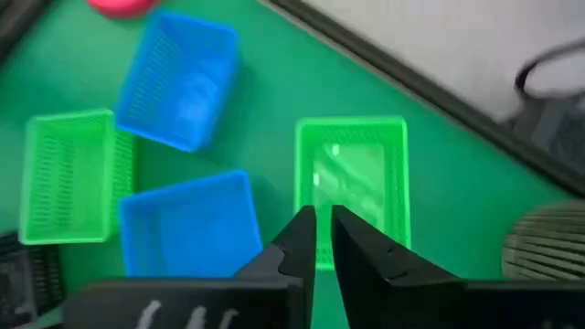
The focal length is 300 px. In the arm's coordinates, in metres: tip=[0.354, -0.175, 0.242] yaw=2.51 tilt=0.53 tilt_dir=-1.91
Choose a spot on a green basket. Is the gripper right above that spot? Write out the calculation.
Green basket: pixel (352, 174)
Where the gripper would land: (338, 213)
Error right in the picture: about 0.017 m
Error up in the picture: about 0.046 m
Picture right, in the arm's axes = (cos(yaw), sin(yaw)) = (cos(2.51), sin(2.51)) = (-0.807, 0.590)
Picture up, in the arm's axes = (-sin(yaw), cos(yaw)) = (-0.590, -0.807)
Move = error right * picture right + error up * picture up = 0.017 * (-0.807, 0.590) + 0.046 * (-0.590, -0.807) = (-0.041, -0.027) m
New position = tip + move = (0.354, -0.175) + (-0.041, -0.027) = (0.313, -0.202) m
Distance to move = sqrt((-0.041)^2 + (-0.027)^2) = 0.049 m
Lined up (within 0.02 m)? 0.049 >= 0.02, so no
